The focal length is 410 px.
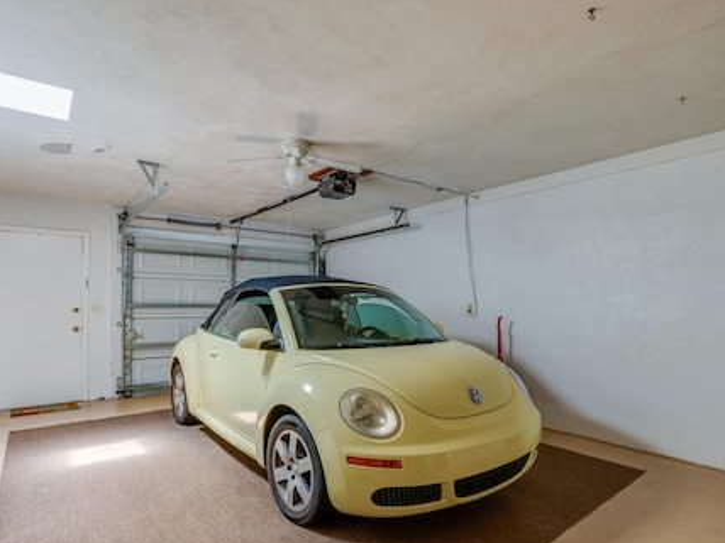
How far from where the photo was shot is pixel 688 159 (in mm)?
3210

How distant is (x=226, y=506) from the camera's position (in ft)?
8.18

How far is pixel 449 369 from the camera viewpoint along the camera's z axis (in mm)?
2295

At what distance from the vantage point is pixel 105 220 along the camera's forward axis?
602cm

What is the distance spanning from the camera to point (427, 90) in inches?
105

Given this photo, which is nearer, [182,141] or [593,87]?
[593,87]

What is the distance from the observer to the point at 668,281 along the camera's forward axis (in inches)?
128

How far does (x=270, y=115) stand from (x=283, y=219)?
12.2 feet

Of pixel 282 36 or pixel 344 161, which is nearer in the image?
pixel 282 36

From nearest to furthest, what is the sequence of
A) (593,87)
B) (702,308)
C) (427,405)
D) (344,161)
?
(427,405) < (593,87) < (702,308) < (344,161)

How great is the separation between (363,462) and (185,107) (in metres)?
2.58

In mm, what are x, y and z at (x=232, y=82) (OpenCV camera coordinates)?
(-744, -1116, 2671)

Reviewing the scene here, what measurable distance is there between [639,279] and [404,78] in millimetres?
2688

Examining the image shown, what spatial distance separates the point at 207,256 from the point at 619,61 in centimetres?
592

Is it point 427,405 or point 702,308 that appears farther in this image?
point 702,308

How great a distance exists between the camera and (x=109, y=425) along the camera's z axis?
4415 mm

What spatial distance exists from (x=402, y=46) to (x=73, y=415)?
520 centimetres

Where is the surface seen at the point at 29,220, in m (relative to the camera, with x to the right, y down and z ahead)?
(-4.01, -0.58, 5.59)

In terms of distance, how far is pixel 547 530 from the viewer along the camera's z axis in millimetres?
2069

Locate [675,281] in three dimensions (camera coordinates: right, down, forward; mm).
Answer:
(2641, 92, 3219)

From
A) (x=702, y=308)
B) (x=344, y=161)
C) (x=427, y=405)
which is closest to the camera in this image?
(x=427, y=405)

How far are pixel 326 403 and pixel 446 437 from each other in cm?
64

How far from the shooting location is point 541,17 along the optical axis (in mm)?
1938
